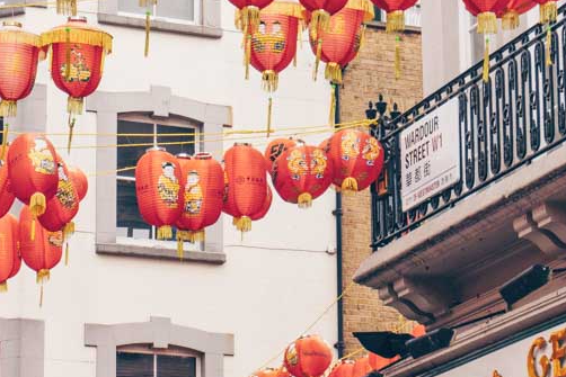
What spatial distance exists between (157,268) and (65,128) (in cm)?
260

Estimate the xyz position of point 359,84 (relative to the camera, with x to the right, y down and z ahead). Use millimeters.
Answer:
(1247, -1700, 30723)

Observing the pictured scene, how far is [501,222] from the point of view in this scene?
16.4 metres

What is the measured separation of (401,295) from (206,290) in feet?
35.9

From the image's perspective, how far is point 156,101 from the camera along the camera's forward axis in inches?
1160

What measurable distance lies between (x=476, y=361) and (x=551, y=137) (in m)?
2.66

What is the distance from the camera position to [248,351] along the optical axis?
2953 centimetres

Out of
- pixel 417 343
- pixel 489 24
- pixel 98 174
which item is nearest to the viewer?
pixel 489 24

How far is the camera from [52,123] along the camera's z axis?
28828 millimetres

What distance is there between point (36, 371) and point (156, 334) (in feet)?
6.47

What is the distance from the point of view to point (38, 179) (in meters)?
18.6

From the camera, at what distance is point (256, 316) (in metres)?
29.7

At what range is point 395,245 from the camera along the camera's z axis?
59.8 feet

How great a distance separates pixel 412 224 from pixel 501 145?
1.77 meters

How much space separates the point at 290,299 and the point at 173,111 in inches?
140

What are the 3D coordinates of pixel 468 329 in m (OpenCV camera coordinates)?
(1.78, 1.36, 18.14)

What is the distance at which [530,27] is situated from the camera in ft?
56.2

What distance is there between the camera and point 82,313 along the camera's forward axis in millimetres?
28402

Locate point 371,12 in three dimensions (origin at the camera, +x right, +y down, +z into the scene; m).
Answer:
(0.86, -1.71, 18.22)

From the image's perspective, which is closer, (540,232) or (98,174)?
(540,232)

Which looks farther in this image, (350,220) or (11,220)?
(350,220)

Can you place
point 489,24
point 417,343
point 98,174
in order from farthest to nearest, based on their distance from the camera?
point 98,174 > point 417,343 > point 489,24

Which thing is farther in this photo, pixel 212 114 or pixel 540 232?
pixel 212 114
